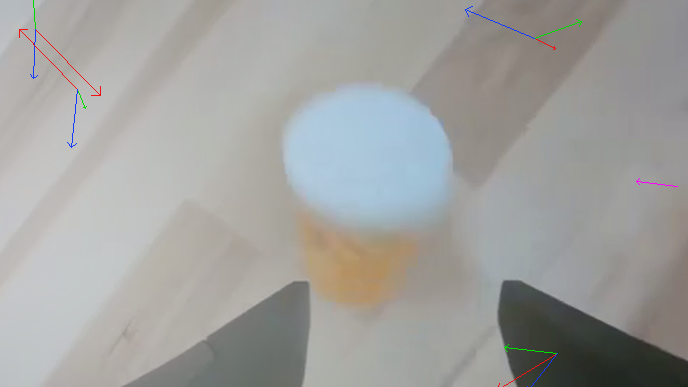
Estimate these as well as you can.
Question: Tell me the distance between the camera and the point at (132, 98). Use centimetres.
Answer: It's roughly 19cm from the lens.

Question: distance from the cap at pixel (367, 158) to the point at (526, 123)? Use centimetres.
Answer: About 10cm apart.

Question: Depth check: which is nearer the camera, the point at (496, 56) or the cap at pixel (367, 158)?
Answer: The cap at pixel (367, 158) is closer.

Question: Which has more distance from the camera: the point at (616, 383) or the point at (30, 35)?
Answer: Farther: the point at (30, 35)

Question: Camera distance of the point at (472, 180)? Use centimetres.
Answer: About 19cm from the camera.

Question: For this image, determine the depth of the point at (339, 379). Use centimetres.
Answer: Looks like 19cm.

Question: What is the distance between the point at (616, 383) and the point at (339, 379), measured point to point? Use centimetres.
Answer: ~15cm

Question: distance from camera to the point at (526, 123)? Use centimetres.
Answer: Its depth is about 19cm.

